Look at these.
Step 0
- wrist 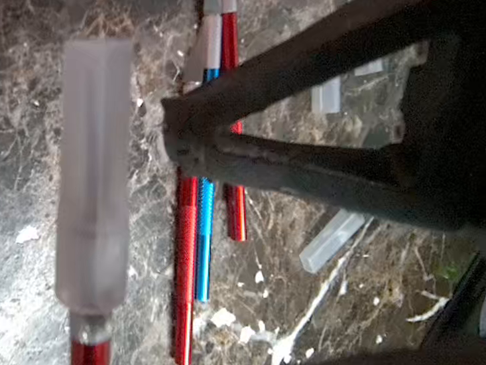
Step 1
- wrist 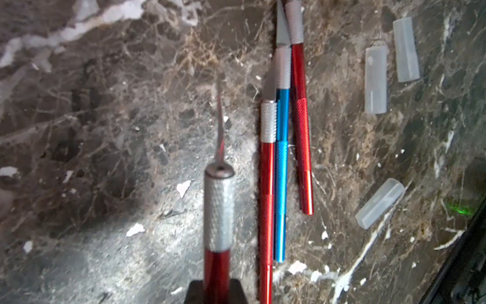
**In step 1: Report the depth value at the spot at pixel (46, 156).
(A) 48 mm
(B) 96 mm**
(B)

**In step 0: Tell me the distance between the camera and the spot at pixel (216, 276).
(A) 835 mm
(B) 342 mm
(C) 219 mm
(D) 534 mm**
(C)

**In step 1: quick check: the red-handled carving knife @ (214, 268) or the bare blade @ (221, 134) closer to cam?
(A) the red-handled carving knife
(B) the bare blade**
(A)

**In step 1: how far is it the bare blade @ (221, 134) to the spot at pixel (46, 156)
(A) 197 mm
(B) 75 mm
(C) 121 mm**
(B)

